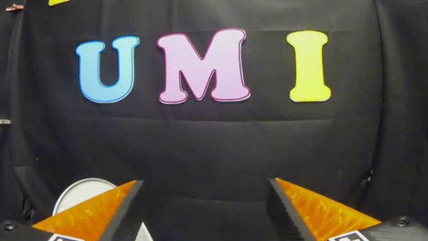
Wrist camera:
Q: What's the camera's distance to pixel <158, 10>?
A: 93.2 cm
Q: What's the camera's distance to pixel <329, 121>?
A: 86.4 cm
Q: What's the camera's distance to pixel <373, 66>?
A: 82.0 cm
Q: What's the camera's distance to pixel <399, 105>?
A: 75.5 cm
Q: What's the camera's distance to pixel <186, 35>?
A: 91.9 cm
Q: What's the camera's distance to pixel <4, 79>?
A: 103.3 cm
